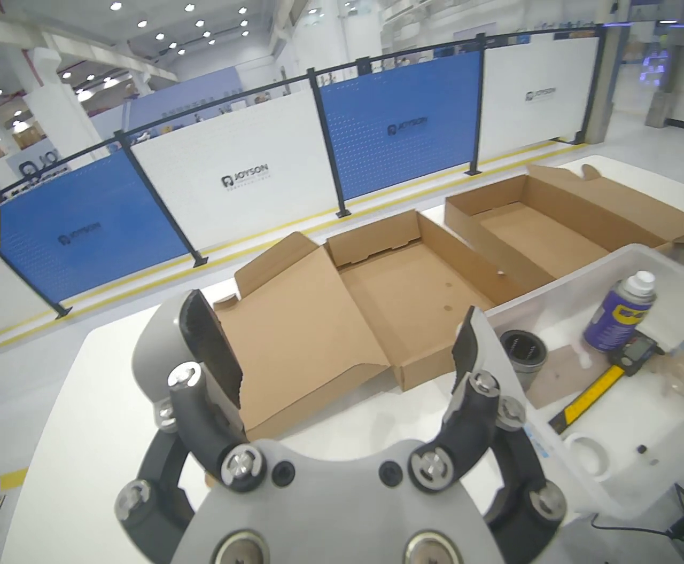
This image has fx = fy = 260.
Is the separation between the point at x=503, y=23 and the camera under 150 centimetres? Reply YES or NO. NO
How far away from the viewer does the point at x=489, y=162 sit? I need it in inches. 105.2
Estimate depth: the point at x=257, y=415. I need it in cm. 33.4
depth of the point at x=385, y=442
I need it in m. 0.301
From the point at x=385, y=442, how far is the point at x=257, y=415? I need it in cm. 16.6
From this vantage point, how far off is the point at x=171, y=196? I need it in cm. 213.6
